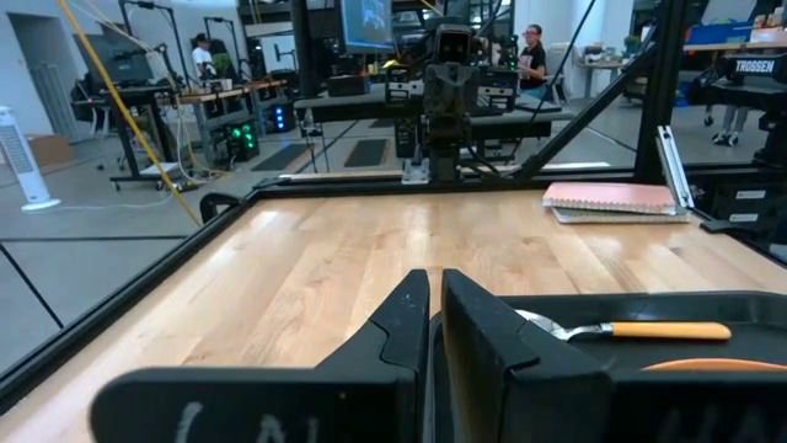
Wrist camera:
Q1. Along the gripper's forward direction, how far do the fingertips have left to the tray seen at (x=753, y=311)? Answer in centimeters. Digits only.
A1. 21.0

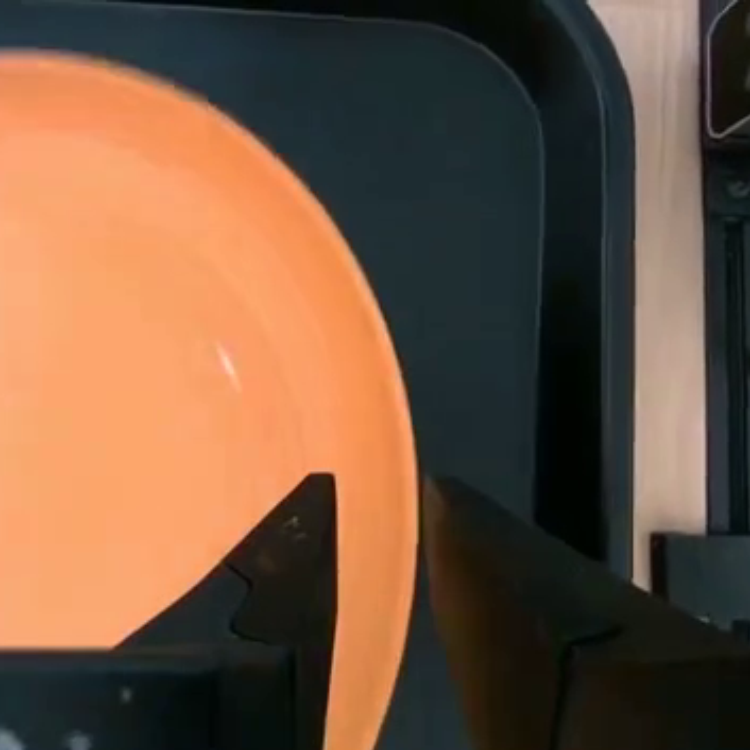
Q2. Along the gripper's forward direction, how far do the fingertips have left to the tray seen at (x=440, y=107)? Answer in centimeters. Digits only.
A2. 14.8

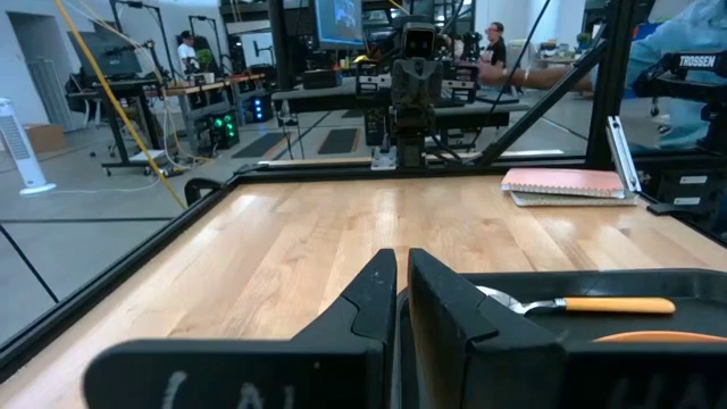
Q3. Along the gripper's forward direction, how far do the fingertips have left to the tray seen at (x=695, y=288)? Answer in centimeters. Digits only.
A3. 21.0

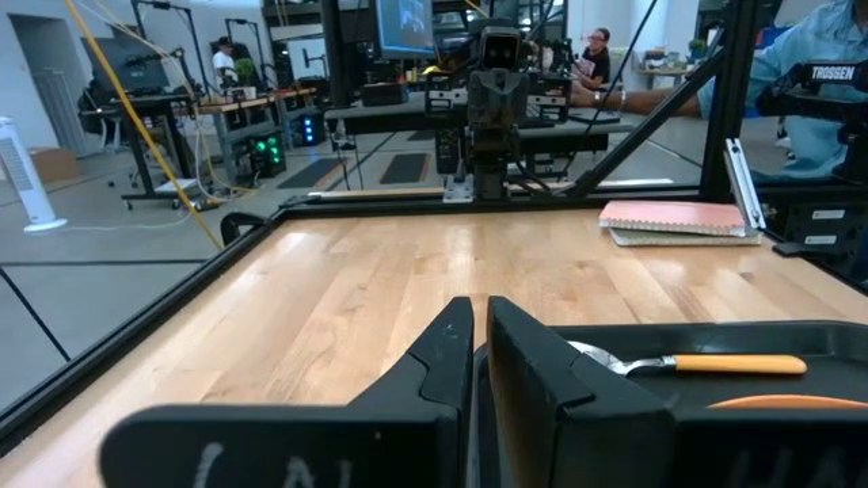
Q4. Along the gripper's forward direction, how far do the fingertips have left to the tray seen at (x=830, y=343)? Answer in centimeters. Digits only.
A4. 21.0

